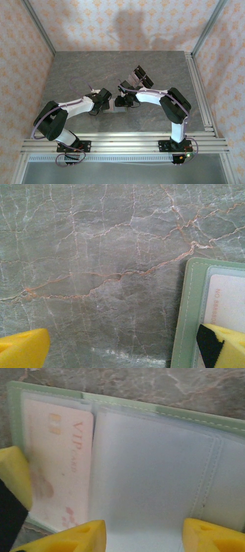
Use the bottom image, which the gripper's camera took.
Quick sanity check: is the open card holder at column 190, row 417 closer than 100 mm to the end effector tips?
Yep
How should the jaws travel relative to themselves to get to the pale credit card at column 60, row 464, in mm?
51 left, 16 up and 34 forward
